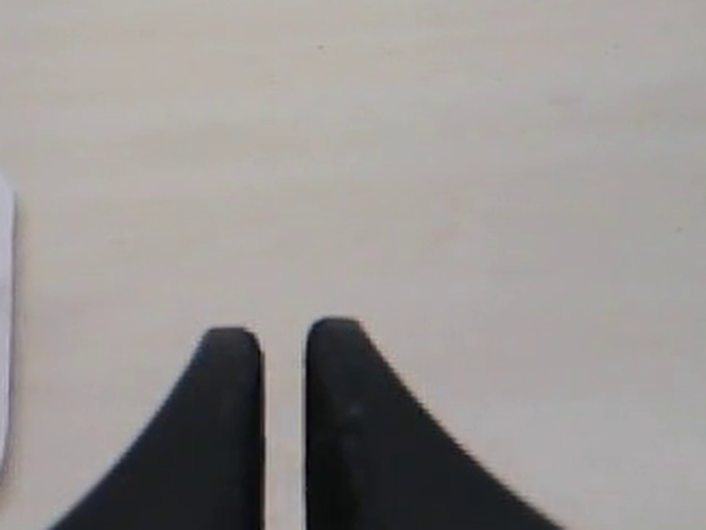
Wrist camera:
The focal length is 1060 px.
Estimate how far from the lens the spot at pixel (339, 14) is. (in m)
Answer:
Somewhere near 0.578 metres.
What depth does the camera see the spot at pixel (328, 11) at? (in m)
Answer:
I'd say 0.578 metres.
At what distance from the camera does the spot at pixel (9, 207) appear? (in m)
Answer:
Close to 0.426 metres.
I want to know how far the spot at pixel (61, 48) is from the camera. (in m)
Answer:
Approximately 0.545 metres.
